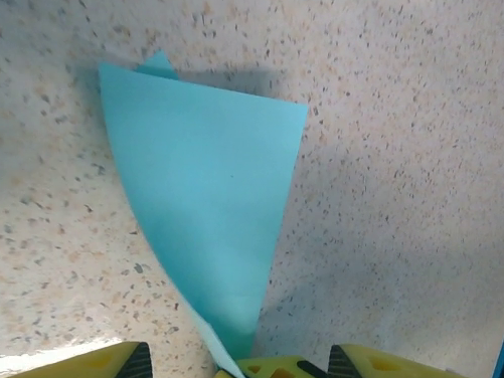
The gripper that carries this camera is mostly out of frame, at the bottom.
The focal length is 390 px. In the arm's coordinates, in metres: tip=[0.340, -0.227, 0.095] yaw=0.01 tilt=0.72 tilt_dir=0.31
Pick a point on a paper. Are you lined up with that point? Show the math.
Paper: pixel (204, 155)
Spot straight below the gripper: (104, 259)
Error right in the picture ≈ 0.046 m
Error up in the picture ≈ 0.038 m
Picture right, in the arm's axes = (cos(yaw), sin(yaw)) = (cos(0.01), sin(0.01)) = (1.000, 0.010)
Picture up, in the arm's axes = (-sin(yaw), cos(yaw)) = (-0.010, 1.000)
Move = error right × picture right + error up × picture up = 0.046 × (1.000, 0.010) + 0.038 × (-0.010, 1.000) = (0.046, 0.038) m
Goal = tip + move = (0.340, -0.227) + (0.046, 0.038) = (0.386, -0.189) m
Distance to move = √(0.046² + 0.038²) = 0.060 m
Lined up (within 0.02 m)? 0.060 ≥ 0.02, so no
